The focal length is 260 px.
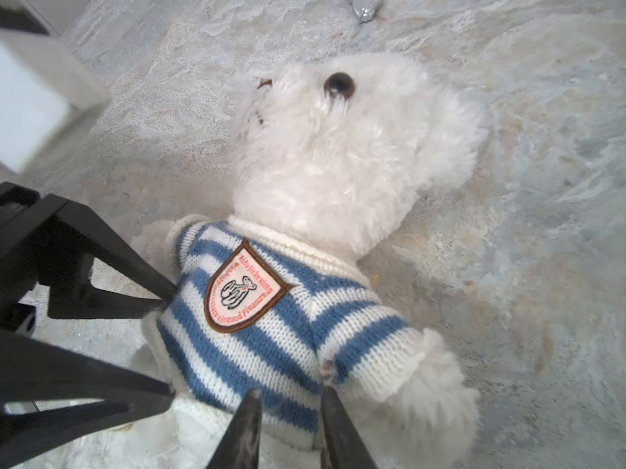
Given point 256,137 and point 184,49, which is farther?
point 184,49

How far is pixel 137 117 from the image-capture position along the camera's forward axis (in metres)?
0.31

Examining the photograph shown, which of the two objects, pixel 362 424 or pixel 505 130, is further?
pixel 505 130

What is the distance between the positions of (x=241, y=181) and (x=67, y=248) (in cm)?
9.3

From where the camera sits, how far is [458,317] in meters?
0.18

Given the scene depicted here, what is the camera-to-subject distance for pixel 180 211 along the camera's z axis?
247mm

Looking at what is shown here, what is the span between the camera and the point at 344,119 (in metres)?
0.14

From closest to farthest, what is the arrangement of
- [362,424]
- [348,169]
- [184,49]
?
1. [362,424]
2. [348,169]
3. [184,49]

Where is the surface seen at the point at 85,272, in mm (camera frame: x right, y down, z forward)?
(-126, 20, 133)

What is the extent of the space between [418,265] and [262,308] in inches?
5.04

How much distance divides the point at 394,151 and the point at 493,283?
113 mm

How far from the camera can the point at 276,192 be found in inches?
5.28

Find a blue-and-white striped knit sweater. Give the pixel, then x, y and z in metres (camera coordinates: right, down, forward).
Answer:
(268, 337), at (-0.019, 0.040, 0.106)

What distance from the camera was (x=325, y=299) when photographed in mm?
111

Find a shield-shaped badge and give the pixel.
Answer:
(244,290)

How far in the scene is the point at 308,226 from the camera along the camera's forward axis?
0.13 metres

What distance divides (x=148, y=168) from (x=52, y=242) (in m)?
0.18

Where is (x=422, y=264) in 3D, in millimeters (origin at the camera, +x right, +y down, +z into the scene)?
(76, 21, 195)

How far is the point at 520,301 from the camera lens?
178mm
